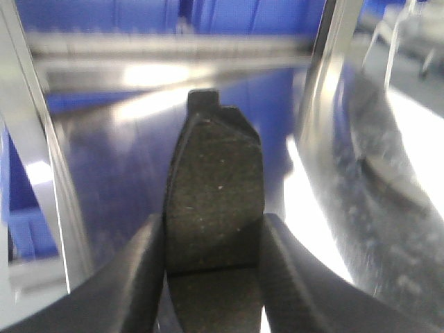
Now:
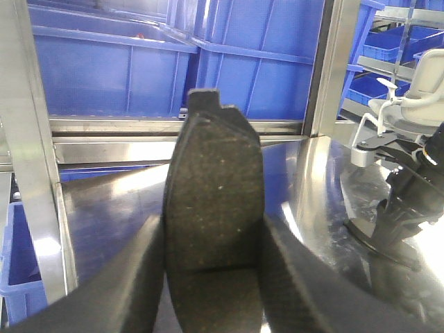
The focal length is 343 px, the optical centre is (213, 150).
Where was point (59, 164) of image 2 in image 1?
[44, 90]
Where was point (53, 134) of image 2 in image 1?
[33, 56]
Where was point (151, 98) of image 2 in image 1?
[143, 11]
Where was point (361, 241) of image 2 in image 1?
[369, 178]
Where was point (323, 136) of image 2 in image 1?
[336, 57]
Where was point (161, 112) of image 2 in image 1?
[156, 27]
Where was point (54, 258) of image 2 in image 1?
[48, 186]
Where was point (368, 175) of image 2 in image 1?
[381, 103]
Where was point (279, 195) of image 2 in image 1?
[284, 126]
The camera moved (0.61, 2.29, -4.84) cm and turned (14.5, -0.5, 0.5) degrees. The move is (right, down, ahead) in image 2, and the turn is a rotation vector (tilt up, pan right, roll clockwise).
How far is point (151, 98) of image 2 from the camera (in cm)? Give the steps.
In image 1: (143, 11)
Lens distortion: small
Without the rotation = (143, 11) rotated by (-14.5, 0.5, -0.5) degrees = (150, 105)
Disparity in y = 105 - 98 = 7 px, too small to triangulate
Estimated depth ≈ 76.4 cm
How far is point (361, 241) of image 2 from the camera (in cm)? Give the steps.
In image 1: (369, 178)
Lens distortion: small
Without the rotation = (369, 178) rotated by (-14.5, 0.5, -0.5) degrees = (382, 268)
Disparity in y = 268 - 241 = 27 px
Pixels from centre = 268 - 150 = 118 px
Depth = (focal length × move down - pixels from centre × move ahead) / disparity = (343 × 2.29 - 118 × (-4.84)) / 27 = (785.47 - (-571.12)) / 27 = 1356.59 / 27 = 50.2 cm
